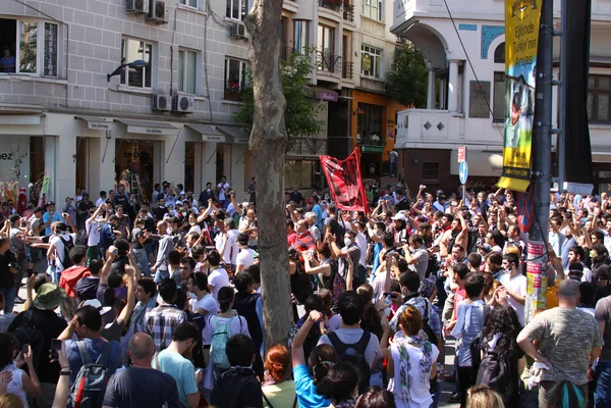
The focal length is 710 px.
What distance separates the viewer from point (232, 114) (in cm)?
2909

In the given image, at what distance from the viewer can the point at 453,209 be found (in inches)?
618

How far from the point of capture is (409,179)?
94.9 feet

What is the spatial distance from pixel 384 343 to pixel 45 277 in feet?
11.7

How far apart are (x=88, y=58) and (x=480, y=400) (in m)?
21.1

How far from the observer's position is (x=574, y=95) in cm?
667

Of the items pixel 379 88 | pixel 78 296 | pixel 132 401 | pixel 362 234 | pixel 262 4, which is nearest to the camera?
pixel 132 401

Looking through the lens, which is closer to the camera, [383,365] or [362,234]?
[383,365]

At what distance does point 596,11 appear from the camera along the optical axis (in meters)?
27.1

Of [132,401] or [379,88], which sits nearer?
[132,401]

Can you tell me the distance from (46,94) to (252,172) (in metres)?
11.2

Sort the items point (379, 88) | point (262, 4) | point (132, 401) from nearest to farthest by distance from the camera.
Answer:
point (132, 401)
point (262, 4)
point (379, 88)

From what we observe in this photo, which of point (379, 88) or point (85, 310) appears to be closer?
point (85, 310)

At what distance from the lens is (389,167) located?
4150 cm

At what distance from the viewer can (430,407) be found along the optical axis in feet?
19.7

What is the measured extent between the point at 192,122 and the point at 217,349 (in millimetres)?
21838

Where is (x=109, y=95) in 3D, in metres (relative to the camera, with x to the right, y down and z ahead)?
(-6.61, -3.66, 23.83)

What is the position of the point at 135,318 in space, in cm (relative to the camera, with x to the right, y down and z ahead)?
(-164, 111, 681)

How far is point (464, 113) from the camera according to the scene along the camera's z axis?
28547 millimetres

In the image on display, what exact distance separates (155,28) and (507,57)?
1999 cm

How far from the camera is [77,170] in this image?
923 inches

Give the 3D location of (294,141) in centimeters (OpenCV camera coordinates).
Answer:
(-46, -271, 3052)

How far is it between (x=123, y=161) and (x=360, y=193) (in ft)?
42.5
